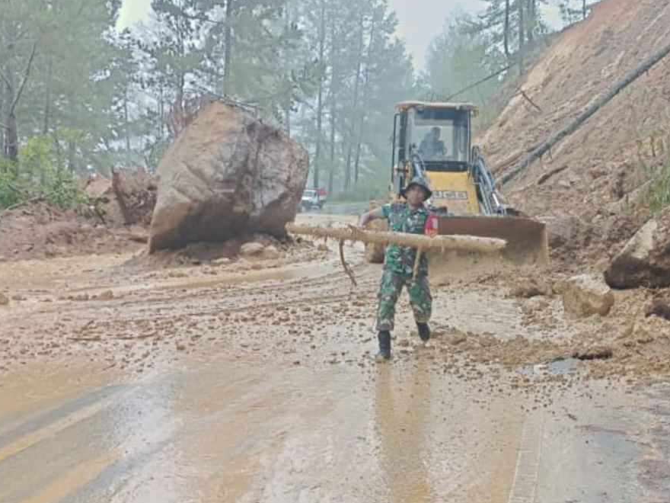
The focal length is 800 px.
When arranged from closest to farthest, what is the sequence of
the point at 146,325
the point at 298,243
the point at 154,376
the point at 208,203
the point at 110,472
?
the point at 110,472
the point at 154,376
the point at 146,325
the point at 208,203
the point at 298,243

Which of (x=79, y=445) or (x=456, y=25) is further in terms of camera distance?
(x=456, y=25)

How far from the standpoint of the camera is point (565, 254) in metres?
12.8

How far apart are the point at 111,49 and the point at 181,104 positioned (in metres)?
8.11

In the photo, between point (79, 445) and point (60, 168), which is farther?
point (60, 168)

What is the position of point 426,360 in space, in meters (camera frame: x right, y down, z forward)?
(0.87, 1.04, 7.61)

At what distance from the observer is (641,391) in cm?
628

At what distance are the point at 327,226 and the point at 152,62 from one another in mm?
29551

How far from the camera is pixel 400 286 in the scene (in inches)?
311

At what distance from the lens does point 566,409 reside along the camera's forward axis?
19.4 ft

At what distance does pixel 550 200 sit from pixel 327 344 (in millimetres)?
10451

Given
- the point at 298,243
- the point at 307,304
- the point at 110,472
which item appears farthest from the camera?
the point at 298,243

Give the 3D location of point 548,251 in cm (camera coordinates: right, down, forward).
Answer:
(335, 1, 1250)

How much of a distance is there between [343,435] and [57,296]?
7207mm

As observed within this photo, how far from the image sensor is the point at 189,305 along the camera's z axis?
10.7m

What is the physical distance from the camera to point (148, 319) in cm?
955

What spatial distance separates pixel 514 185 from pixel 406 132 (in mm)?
6759

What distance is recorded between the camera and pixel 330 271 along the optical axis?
14887 mm

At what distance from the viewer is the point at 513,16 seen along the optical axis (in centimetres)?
4227

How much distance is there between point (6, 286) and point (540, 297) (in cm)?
803

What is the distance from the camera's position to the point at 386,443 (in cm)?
523

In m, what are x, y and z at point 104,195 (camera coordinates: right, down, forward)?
(-6.36, -1.55, 22.44)

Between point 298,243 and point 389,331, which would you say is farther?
point 298,243
